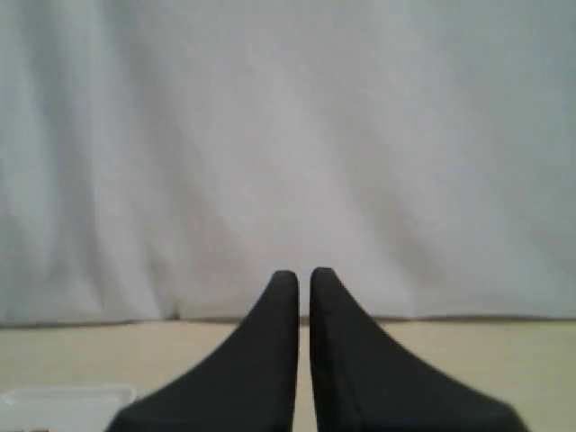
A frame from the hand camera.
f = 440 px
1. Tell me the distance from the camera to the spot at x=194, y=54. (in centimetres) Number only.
66.3
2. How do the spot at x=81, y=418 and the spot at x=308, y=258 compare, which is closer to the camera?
spot at x=81, y=418
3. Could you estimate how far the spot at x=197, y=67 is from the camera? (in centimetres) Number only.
66.7
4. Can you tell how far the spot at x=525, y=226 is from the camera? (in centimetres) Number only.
66.3
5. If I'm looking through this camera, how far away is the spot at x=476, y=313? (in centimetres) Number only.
70.6
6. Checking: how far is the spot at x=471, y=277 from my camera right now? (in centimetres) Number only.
69.1
